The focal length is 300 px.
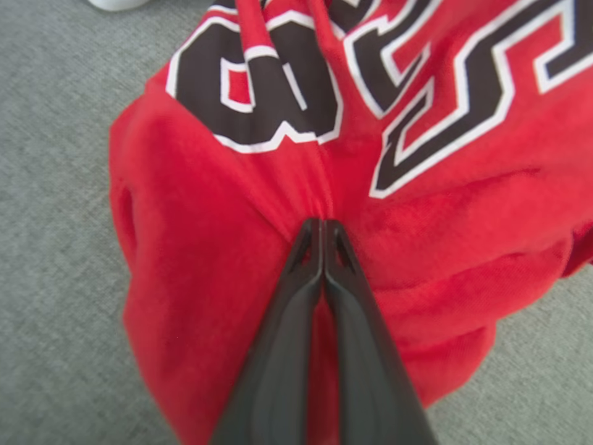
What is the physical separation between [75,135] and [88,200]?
0.062 ft

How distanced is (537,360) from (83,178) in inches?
5.64

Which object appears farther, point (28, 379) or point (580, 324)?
point (580, 324)

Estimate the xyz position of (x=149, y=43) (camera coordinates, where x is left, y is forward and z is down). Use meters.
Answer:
(0.044, 0.089, -0.053)

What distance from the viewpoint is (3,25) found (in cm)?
8.4

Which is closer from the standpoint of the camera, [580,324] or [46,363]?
[46,363]

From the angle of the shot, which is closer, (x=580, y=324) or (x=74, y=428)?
(x=74, y=428)

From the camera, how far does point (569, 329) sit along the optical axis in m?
0.093

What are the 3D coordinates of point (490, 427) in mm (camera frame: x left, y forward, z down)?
(-57, 85, 61)

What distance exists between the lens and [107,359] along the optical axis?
75mm

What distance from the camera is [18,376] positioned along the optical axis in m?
0.072

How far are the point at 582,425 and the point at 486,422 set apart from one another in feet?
0.127

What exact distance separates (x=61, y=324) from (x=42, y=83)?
6.5cm

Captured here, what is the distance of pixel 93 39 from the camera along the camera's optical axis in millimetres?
86

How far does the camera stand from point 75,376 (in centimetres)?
7.3

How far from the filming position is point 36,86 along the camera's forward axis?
0.269 feet

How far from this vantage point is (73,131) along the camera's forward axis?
0.081m

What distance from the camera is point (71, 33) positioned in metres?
0.086

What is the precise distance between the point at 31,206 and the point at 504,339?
0.138m

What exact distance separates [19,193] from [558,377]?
0.165 metres

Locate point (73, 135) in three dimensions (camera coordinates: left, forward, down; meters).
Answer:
(0.060, 0.081, -0.023)
